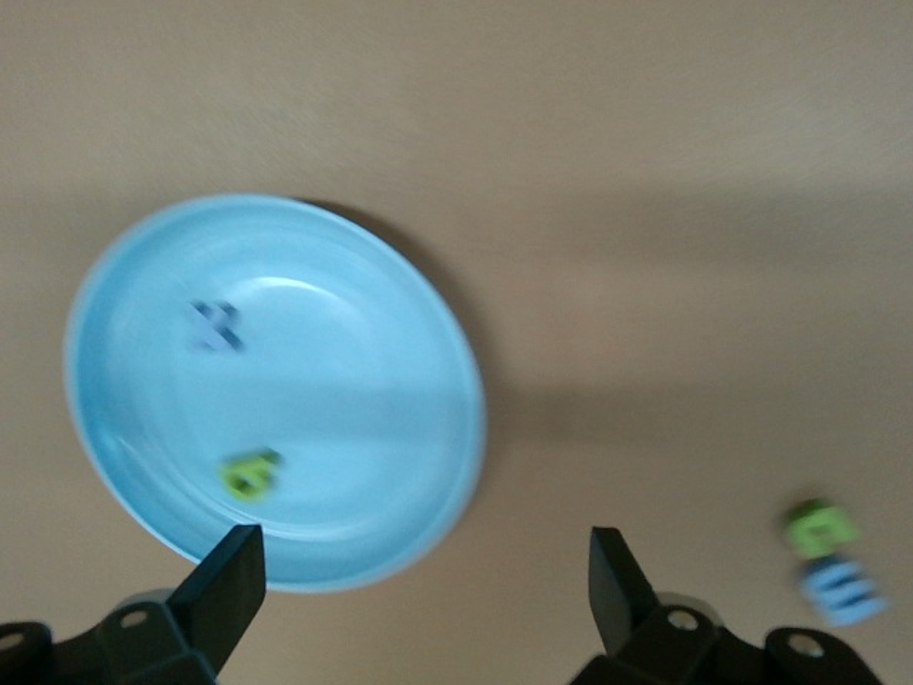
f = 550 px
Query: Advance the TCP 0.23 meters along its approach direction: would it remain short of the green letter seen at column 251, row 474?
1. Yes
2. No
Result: 2
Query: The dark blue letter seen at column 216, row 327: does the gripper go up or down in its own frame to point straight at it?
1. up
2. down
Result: 1
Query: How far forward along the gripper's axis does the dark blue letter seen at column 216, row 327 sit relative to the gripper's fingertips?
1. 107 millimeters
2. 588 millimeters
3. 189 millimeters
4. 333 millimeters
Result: 1
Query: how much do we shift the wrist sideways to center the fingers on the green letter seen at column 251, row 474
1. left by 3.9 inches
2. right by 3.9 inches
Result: 1
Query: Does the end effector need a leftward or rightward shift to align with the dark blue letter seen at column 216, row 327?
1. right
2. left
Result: 2
